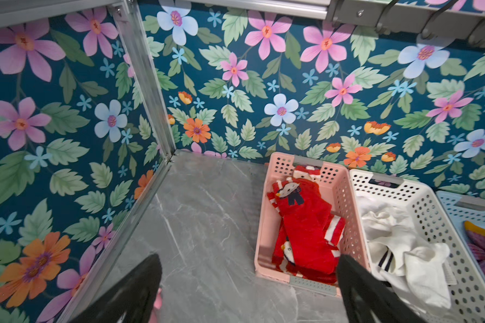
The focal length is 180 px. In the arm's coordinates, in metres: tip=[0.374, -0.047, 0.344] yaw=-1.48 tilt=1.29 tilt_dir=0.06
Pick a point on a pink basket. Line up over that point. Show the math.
Pink basket: pixel (261, 222)
Where the gripper would land: below the image
Error right in the image ≈ 0.043 m
Error up in the image ≈ 0.165 m
Image right, in the arm's axes = (cos(yaw), sin(yaw)) = (cos(-1.48), sin(-1.48)) = (0.091, -0.996)
Image up, in the arm's axes = (-sin(yaw), cos(yaw)) = (0.996, 0.091)
Move = error right * image right + error up * image up = 0.043 * (0.091, -0.996) + 0.165 * (0.996, 0.091) = (0.168, -0.028) m
Target = tip + move = (0.374, -0.047) + (0.168, -0.028) = (0.542, -0.075) m
Length of the move = sqrt(0.168^2 + (-0.028)^2) = 0.170 m
Lined up before moving (within 0.02 m)? 0.170 >= 0.02, so no
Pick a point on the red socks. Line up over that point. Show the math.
Red socks: pixel (305, 225)
Where the gripper would land: below the image
Error right in the image ≈ 0.143 m
Error up in the image ≈ 0.169 m
Image right, in the arm's axes = (cos(yaw), sin(yaw)) = (cos(-1.48), sin(-1.48)) = (0.091, -0.996)
Image up, in the arm's axes = (-sin(yaw), cos(yaw)) = (0.996, 0.091)
Move = error right * image right + error up * image up = 0.143 * (0.091, -0.996) + 0.169 * (0.996, 0.091) = (0.181, -0.127) m
Target = tip + move = (0.374, -0.047) + (0.181, -0.127) = (0.555, -0.174) m
Length of the move = sqrt(0.181^2 + (-0.127)^2) = 0.221 m
Lined up before moving (within 0.02 m)? 0.221 >= 0.02, so no
